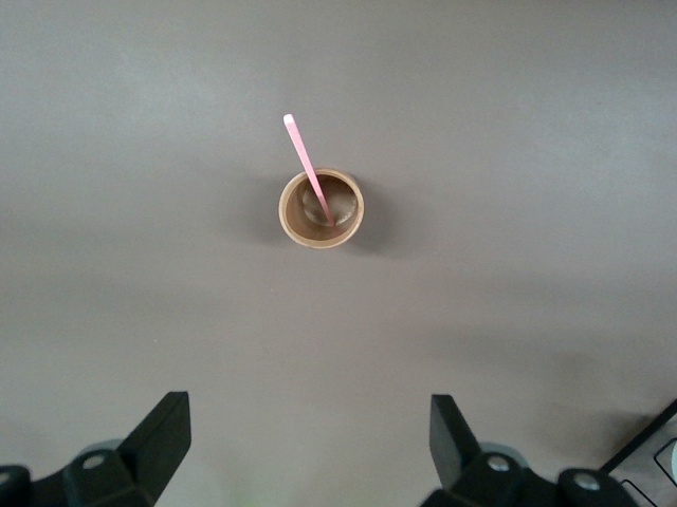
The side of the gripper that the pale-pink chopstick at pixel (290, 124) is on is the left.
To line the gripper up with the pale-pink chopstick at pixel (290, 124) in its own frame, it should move 0.026 m to the left and 0.142 m up.
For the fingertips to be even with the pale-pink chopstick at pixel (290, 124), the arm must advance 0.166 m.
